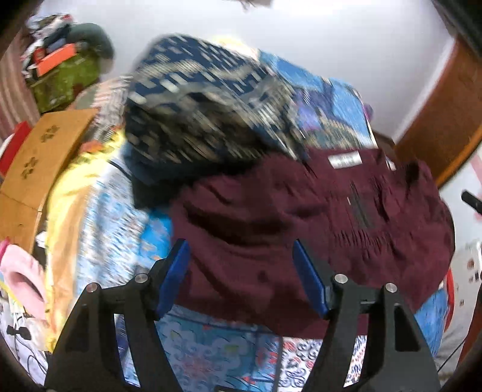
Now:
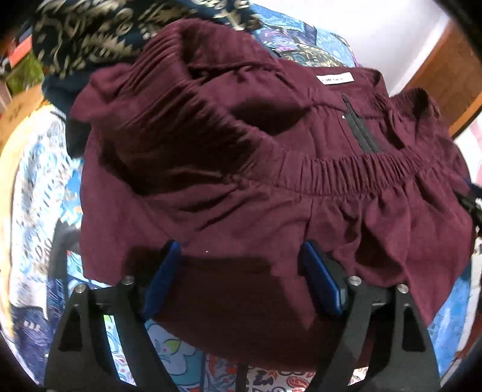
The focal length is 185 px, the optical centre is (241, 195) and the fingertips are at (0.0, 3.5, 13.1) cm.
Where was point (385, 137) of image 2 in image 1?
[377, 210]
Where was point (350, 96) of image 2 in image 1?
[357, 178]
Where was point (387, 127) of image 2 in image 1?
[380, 203]
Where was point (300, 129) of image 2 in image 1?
[319, 214]
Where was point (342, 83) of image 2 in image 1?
[352, 166]
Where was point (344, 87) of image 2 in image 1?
[353, 169]
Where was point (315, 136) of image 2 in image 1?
[329, 217]
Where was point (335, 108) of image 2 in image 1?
[343, 195]
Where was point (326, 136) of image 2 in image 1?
[335, 220]
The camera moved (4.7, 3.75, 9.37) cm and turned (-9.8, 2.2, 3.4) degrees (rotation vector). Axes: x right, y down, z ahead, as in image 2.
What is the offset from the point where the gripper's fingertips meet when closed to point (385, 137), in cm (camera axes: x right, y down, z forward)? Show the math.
Match in image 1: (377, 210)
Lens distortion: too large to triangulate
Depth: about 15.8 cm
Right of the camera: about 16.5 cm
Down from the camera: about -6.6 cm
Offset = (right, down, depth) - fingertips = (16.5, -6.6, 15.8) - (0.0, 3.5, 13.1) = (16.5, -10.1, 2.7) cm
Between the fingers? no
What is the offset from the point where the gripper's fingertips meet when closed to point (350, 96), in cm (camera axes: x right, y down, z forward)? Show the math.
Match in image 1: (357, 178)
Lens distortion: too large to triangulate
Depth: about 19.6 cm
Right of the camera: about 15.0 cm
Down from the camera: about -13.6 cm
Offset = (right, down, depth) - fingertips = (15.0, -13.6, 19.6) - (0.0, 3.5, 13.1) = (15.0, -17.1, 6.5) cm
Between the fingers? no
